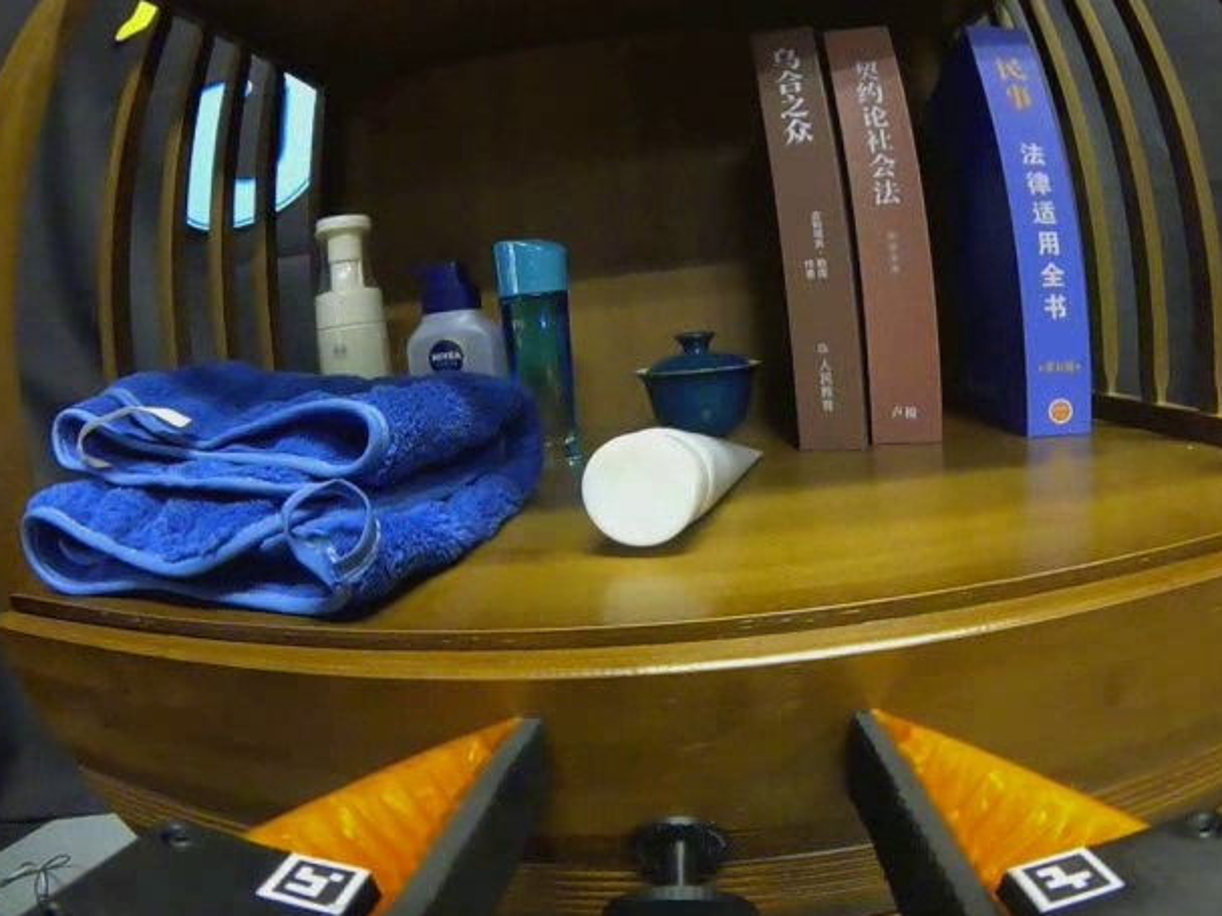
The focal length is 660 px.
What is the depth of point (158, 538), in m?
0.150
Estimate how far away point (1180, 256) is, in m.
0.265
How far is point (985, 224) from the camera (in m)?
0.322
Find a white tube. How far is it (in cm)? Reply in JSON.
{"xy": [661, 484], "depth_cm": 19.0}
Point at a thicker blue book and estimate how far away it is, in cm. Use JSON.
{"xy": [1023, 238], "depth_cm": 28.9}
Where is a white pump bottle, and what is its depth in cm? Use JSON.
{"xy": [349, 300], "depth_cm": 33.9}
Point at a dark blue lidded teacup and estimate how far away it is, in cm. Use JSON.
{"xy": [699, 385], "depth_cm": 36.6}
